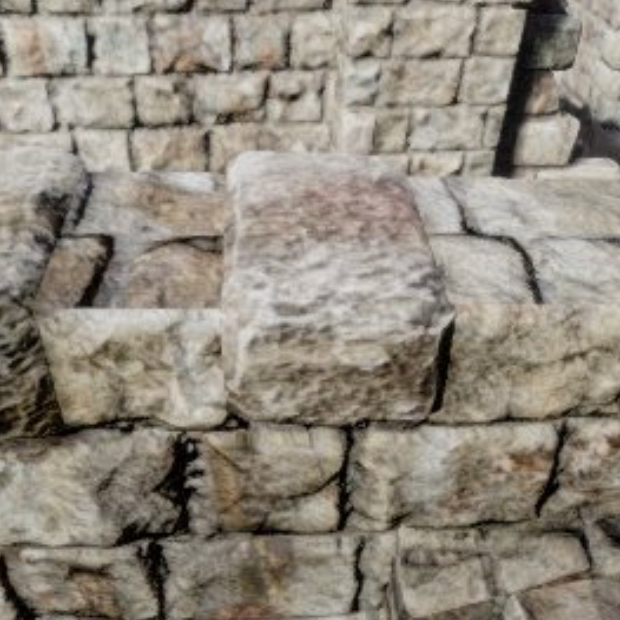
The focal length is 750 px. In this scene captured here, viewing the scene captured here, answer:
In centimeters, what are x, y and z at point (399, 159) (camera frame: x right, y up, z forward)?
(72, 117, 593)

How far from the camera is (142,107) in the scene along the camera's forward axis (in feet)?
19.0

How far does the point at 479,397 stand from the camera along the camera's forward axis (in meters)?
2.14

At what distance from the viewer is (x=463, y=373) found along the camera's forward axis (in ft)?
6.83

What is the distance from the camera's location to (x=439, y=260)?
2.12m

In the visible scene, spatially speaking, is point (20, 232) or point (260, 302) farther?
point (20, 232)

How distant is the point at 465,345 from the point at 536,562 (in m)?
0.84

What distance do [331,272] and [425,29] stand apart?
394cm

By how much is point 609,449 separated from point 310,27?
420cm

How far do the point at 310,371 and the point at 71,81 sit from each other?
4399 mm

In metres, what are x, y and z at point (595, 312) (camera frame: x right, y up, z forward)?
(0.77, -0.01, 1.99)

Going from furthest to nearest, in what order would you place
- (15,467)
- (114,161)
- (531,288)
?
(114,161)
(15,467)
(531,288)

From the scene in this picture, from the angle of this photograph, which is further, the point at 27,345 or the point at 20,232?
the point at 20,232

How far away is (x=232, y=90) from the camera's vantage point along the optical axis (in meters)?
5.77

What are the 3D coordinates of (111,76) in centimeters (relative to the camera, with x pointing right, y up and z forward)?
(-141, 168, 563)

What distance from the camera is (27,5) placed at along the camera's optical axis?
5.29m

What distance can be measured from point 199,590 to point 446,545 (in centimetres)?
86

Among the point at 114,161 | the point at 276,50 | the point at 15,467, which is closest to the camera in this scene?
the point at 15,467

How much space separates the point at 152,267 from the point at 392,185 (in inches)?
32.7

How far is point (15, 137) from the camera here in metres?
5.84

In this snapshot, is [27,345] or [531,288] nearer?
[27,345]

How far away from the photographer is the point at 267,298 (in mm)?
1891

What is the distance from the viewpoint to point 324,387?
2.02 metres
